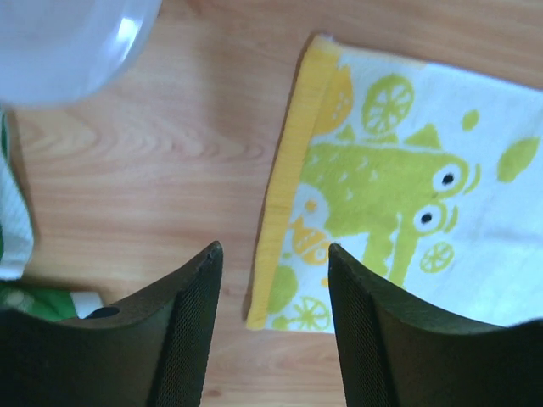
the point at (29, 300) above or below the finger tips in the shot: Below
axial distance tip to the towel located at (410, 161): 10.0cm
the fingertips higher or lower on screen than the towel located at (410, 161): Lower
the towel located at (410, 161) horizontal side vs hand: Right
